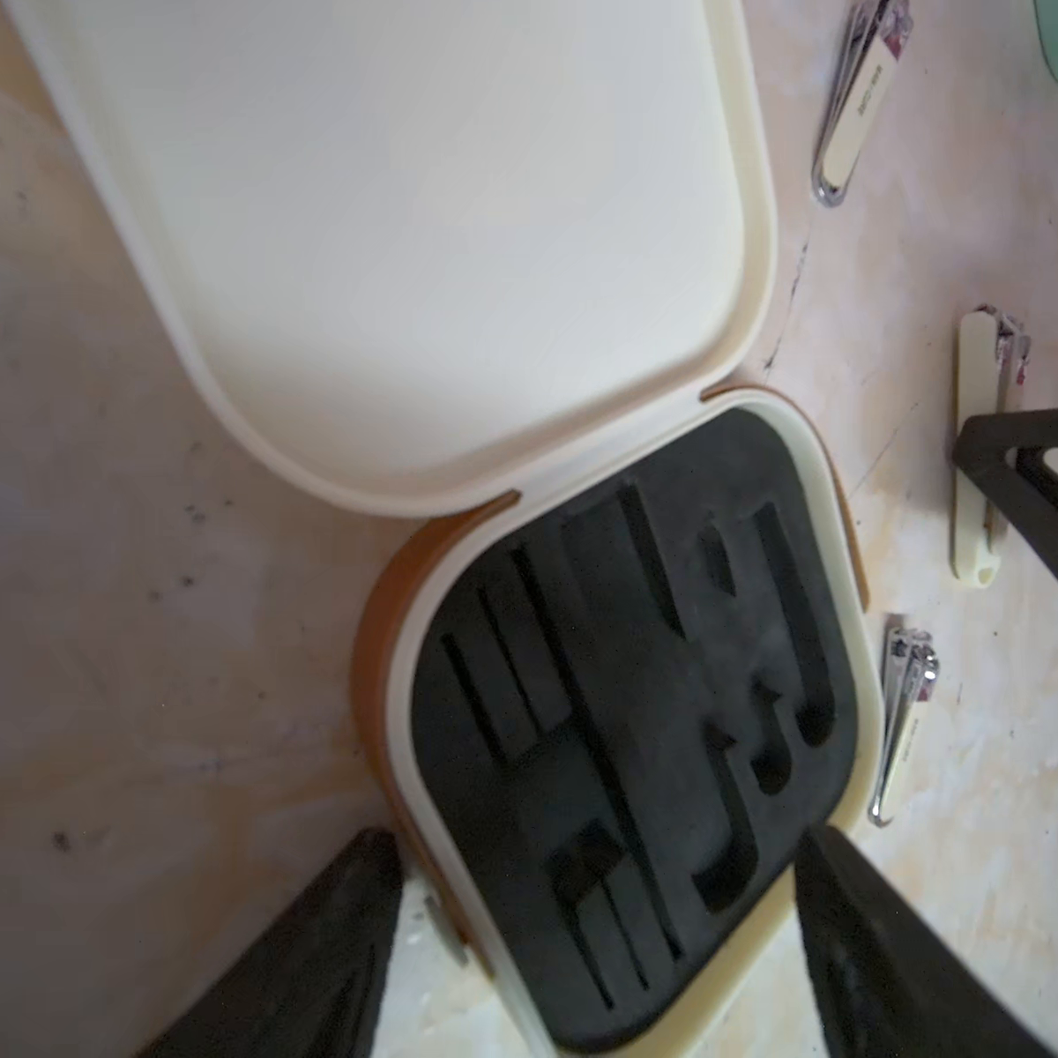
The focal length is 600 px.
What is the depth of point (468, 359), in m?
0.096
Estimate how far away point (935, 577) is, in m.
0.198
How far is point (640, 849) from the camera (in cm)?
11.4
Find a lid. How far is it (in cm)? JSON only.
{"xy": [442, 211], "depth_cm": 9.2}
